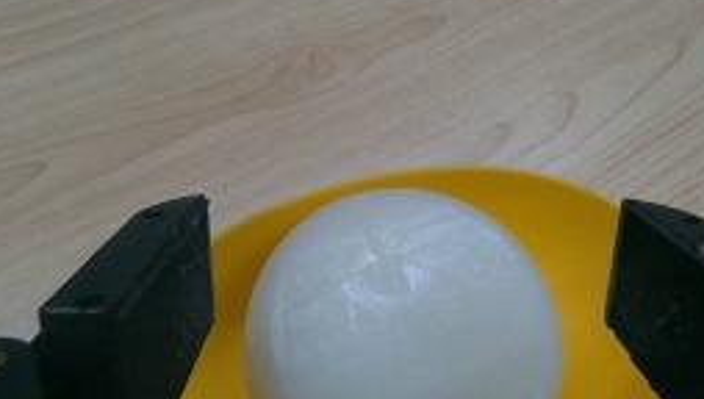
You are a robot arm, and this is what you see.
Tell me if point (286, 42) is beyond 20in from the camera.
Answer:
Nope.
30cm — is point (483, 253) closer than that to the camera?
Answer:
Yep.
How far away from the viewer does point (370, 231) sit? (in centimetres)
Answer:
Approximately 12cm.
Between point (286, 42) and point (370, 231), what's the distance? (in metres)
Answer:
Approximately 0.13m.
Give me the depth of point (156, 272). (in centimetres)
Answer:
Approximately 8cm.
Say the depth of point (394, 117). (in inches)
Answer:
Approximately 9in.
